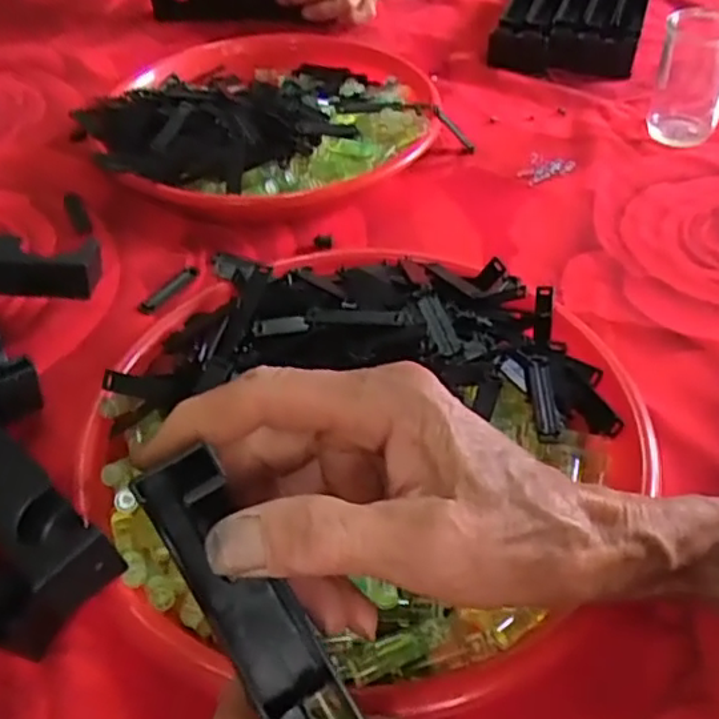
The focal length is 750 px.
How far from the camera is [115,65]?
66.5cm

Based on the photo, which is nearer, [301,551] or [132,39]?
[301,551]

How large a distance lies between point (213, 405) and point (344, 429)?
3.9cm

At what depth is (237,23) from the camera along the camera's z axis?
0.72 m

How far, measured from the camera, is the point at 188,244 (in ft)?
1.57

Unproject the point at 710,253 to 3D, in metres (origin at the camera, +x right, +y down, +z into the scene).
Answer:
(0.218, -0.066, 0.468)

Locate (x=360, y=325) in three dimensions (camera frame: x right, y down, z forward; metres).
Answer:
(0.000, -0.016, 0.345)

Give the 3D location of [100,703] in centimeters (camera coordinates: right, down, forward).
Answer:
(-9.8, 13.0, 28.6)

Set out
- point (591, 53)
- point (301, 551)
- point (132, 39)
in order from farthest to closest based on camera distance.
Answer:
point (132, 39) > point (591, 53) > point (301, 551)

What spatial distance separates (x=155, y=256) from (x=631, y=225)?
0.31 meters

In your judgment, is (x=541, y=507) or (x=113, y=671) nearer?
(x=541, y=507)

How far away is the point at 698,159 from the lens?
1.772 feet

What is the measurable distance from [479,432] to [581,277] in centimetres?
25.7

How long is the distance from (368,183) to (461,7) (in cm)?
34.4

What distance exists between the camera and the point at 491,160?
55.0 centimetres

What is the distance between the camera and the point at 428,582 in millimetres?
200

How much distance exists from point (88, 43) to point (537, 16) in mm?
432

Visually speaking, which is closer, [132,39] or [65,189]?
[65,189]

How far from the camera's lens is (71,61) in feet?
2.24

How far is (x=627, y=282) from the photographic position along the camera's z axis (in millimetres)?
452

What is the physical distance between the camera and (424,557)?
7.78 inches

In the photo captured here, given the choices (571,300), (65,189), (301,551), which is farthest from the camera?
(65,189)

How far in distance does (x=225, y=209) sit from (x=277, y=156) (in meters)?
0.05
